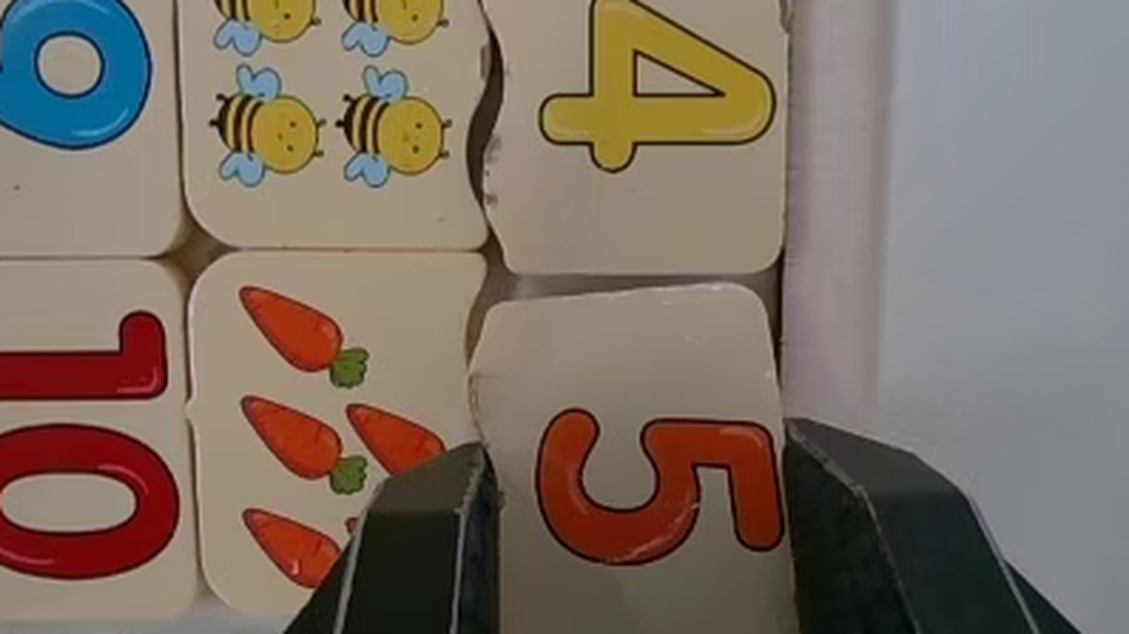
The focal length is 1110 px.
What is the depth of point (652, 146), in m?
0.10
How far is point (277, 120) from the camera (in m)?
0.10
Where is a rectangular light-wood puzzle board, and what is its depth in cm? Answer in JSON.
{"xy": [277, 49], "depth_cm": 9.8}
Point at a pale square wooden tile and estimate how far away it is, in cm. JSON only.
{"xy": [35, 368], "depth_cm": 10.4}
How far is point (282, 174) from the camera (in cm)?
10.0
